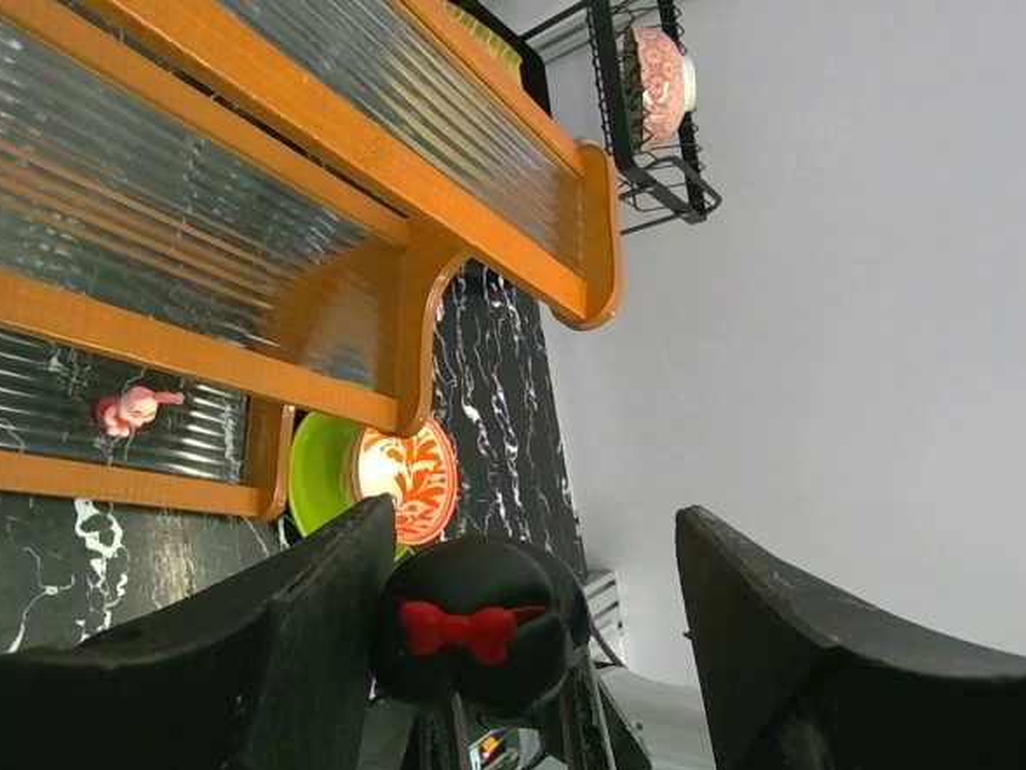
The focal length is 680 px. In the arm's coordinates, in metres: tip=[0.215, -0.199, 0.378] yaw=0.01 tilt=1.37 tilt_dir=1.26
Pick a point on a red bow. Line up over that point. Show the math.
Red bow: at (485, 631)
Going straight down, the gripper lands: left of the picture
Error right in the picture ≈ -0.033 m (measured in the arm's xy plane; from this camera angle, the point appears right of the landing spot)
Error up in the picture ≈ -0.026 m
Picture right, in the arm's axes = (cos(yaw), sin(yaw)) = (cos(0.01), sin(0.01)) = (1.000, 0.010)
Picture up, in the arm's axes = (-sin(yaw), cos(yaw)) = (-0.010, 1.000)
Move = error right * picture right + error up * picture up = -0.033 * (1.000, 0.010) + (-0.026) * (-0.010, 1.000) = (-0.033, -0.026) m
Target = tip + move = (0.215, -0.199) + (-0.033, -0.026) = (0.182, -0.225) m
Length of the move = sqrt((-0.033)^2 + (-0.026)^2) = 0.042 m
Lined up to begin with (within 0.02 m)? 0.042 >= 0.02, so no
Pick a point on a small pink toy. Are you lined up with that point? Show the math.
Small pink toy: at (124, 413)
Going straight down, the gripper lands: left of the picture
Error right in the picture ≈ 0.052 m
Error up in the picture ≈ 0.098 m
Picture right, in the arm's axes = (cos(yaw), sin(yaw)) = (cos(0.01), sin(0.01)) = (1.000, 0.010)
Picture up, in the arm's axes = (-sin(yaw), cos(yaw)) = (-0.010, 1.000)
Move = error right * picture right + error up * picture up = 0.052 * (1.000, 0.010) + 0.098 * (-0.010, 1.000) = (0.051, 0.099) m
Target = tip + move = (0.215, -0.199) + (0.051, 0.099) = (0.266, -0.100) m
Length of the move = sqrt(0.051^2 + 0.099^2) = 0.111 m
Lined up (within 0.02 m)? 0.111 >= 0.02, so no
